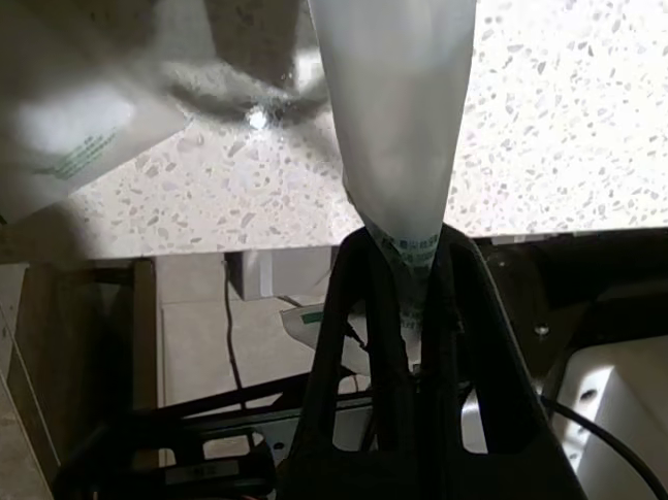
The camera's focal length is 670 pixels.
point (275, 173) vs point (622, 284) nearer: point (275, 173)
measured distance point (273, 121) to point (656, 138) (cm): 14.9
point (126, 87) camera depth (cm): 19.6
